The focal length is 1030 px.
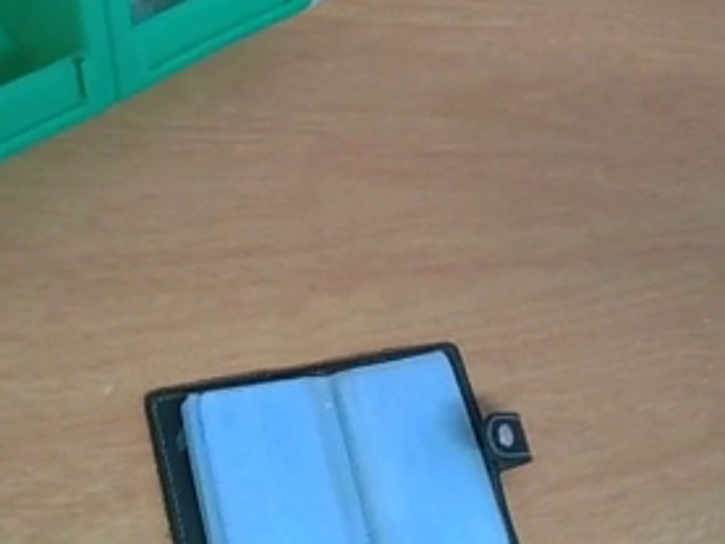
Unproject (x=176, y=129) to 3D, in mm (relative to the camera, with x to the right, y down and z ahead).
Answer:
(-85, -65, 459)

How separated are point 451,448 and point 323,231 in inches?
4.45

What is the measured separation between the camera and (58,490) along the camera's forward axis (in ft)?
1.258

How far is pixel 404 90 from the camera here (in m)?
0.537

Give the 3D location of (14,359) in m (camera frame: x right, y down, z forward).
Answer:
(-0.134, 0.034, 0.390)

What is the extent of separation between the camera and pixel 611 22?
25.31 inches

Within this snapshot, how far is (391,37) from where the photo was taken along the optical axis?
546mm

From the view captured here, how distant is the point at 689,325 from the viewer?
582mm

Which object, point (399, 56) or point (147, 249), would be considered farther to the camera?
point (399, 56)

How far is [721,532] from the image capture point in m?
0.542

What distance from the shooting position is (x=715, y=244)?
2.025 ft

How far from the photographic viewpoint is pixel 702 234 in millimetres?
614

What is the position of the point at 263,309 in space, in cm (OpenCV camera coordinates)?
(-4.4, 1.6, 45.2)

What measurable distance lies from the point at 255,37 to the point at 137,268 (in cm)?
14.1

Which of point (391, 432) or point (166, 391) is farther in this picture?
point (391, 432)

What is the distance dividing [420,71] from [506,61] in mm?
63

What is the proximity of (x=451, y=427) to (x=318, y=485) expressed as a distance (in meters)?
0.073

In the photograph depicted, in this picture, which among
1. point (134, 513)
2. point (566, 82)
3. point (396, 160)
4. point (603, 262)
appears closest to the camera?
point (134, 513)

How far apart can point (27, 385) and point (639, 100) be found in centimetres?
41.0

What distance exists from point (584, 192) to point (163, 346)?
0.877 ft

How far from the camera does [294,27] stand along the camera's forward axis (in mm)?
514

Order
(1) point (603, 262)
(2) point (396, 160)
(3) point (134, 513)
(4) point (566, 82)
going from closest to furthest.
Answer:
(3) point (134, 513) → (2) point (396, 160) → (1) point (603, 262) → (4) point (566, 82)

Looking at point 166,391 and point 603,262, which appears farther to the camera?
point 603,262
